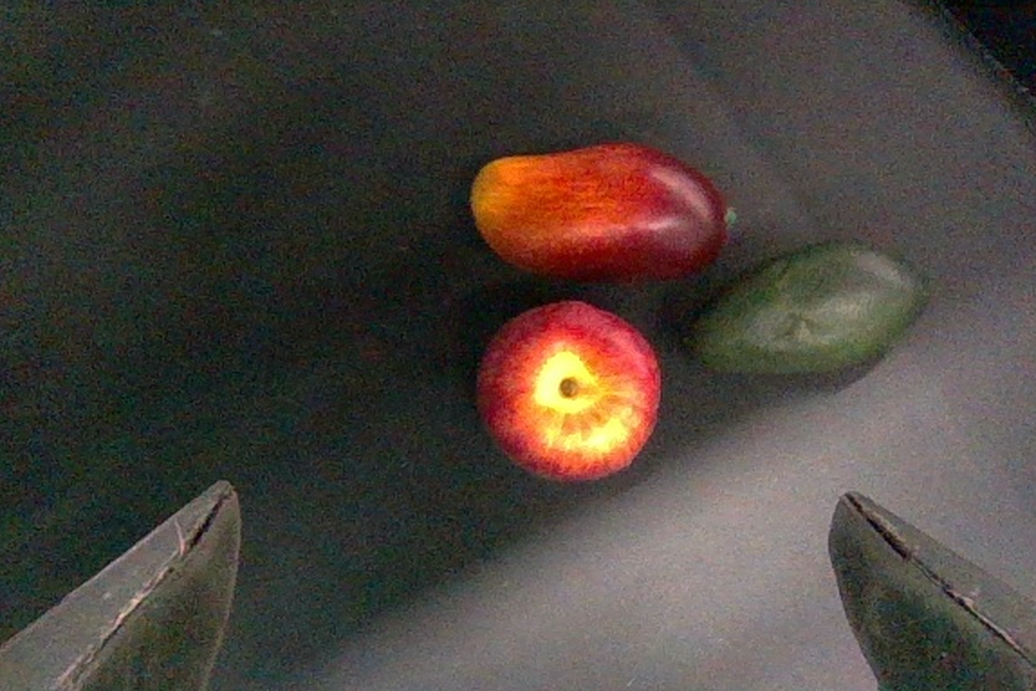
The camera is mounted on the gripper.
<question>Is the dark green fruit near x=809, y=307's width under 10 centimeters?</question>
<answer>yes</answer>
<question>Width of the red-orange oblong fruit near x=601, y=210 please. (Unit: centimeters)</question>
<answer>6.9 centimeters</answer>
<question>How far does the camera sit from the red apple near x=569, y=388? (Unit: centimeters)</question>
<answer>28.8 centimeters</answer>
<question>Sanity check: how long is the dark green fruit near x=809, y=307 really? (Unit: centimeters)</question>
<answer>9.1 centimeters</answer>
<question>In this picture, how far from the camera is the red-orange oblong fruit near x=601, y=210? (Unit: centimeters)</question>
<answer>33.2 centimeters</answer>
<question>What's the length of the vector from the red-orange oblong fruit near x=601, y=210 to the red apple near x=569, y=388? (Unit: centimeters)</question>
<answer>9.4 centimeters</answer>
